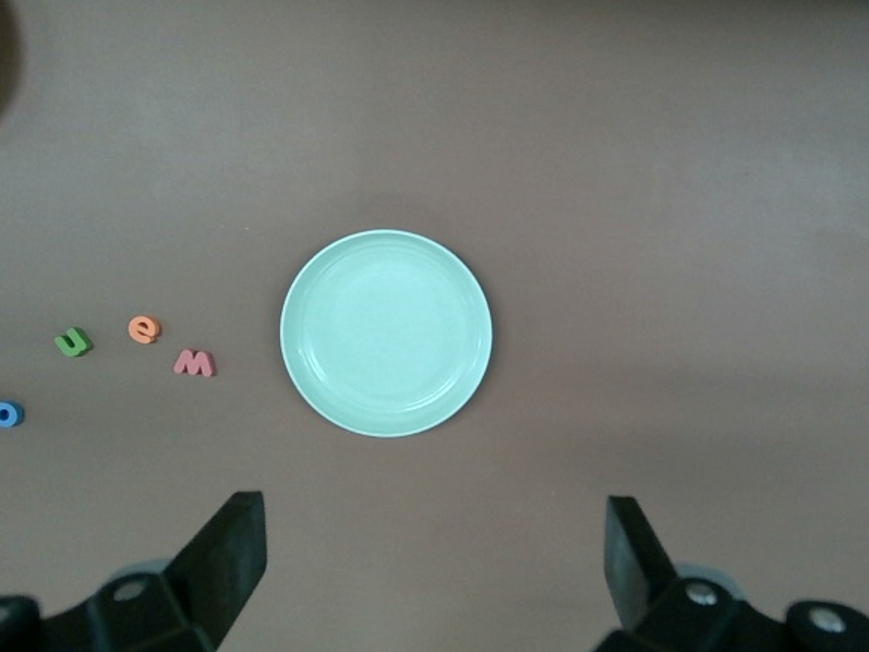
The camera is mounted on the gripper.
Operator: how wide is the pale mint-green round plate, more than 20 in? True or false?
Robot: false
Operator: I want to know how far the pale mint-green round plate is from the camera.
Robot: 22.3 in
